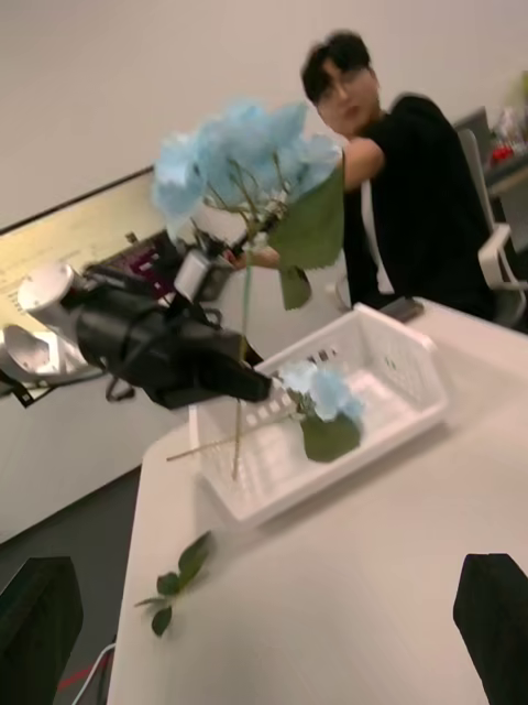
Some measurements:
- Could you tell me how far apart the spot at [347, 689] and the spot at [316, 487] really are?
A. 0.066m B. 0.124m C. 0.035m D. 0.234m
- D
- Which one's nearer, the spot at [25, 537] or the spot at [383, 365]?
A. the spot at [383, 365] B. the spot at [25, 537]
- A
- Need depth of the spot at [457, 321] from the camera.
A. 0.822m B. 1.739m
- A
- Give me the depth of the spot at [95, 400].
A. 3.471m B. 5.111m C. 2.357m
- C
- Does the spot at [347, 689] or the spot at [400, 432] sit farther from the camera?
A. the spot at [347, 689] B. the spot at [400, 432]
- B
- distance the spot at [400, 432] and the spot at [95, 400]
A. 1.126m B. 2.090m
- B
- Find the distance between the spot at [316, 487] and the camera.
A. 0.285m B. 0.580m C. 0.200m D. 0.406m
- B
